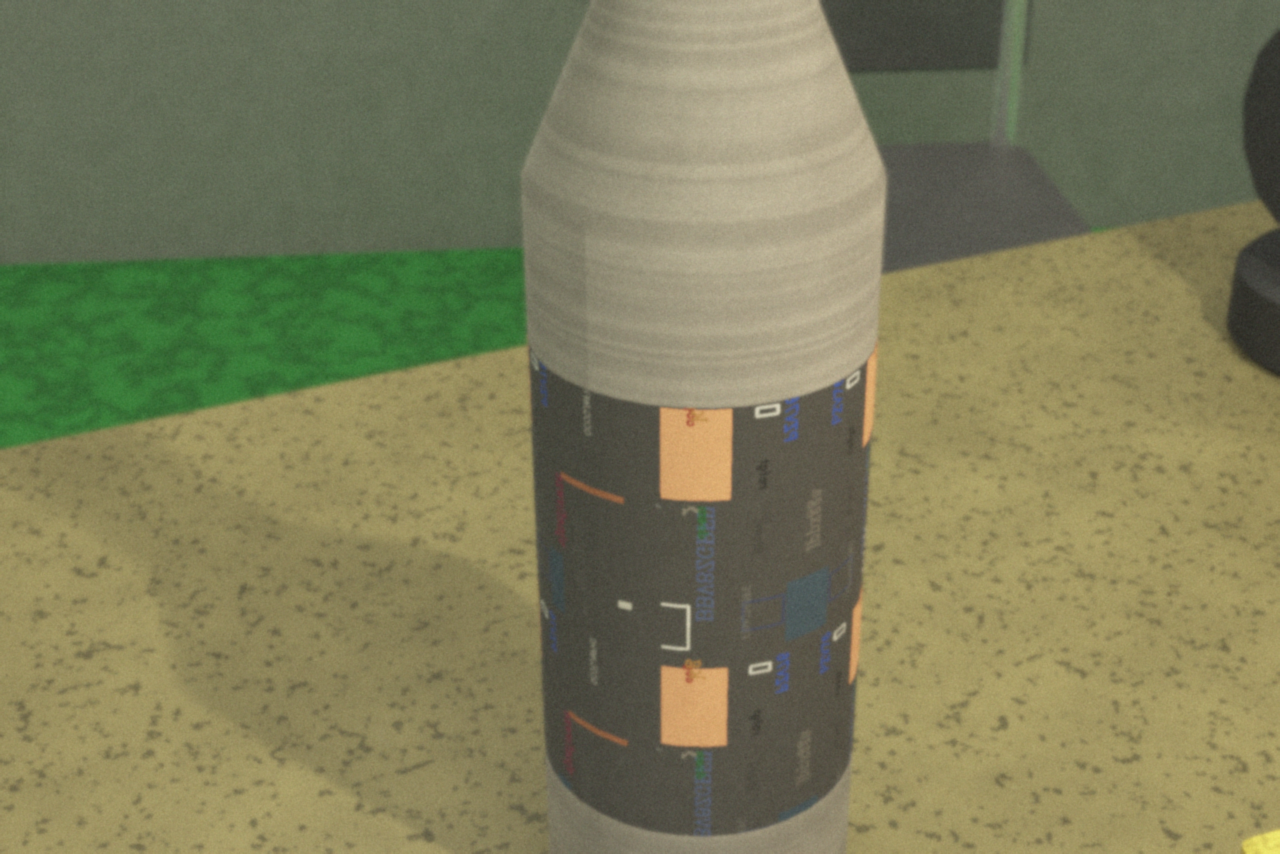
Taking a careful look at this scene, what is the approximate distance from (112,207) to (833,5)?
1.47 meters

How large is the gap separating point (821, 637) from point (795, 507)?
3.8 cm

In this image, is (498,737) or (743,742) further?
(498,737)

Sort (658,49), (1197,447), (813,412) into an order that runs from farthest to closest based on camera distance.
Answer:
(1197,447), (813,412), (658,49)

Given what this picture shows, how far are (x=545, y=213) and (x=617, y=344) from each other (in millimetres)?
30

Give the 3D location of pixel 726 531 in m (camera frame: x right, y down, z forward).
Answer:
(0.018, 0.022, 0.364)

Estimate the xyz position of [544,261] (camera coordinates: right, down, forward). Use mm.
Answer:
(-19, -33, 355)

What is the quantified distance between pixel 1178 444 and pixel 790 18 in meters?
0.36

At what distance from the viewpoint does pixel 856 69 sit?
2025 millimetres

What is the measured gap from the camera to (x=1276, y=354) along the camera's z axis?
69.0 centimetres

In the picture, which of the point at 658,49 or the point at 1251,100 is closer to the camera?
the point at 658,49

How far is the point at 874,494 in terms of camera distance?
61.8 centimetres

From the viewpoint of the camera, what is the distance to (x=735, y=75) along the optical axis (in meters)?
0.33

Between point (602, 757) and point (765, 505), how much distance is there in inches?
3.07

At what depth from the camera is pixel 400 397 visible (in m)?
0.69

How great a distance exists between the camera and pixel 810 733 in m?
0.40

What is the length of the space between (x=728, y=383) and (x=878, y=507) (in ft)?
0.89

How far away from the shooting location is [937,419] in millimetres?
667

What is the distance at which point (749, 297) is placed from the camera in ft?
1.11

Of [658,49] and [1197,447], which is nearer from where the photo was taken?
[658,49]

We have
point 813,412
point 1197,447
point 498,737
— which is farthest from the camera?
point 1197,447

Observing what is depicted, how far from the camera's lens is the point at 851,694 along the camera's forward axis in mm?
413

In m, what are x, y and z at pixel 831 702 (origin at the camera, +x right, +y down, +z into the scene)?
(0.044, 0.063, 0.401)
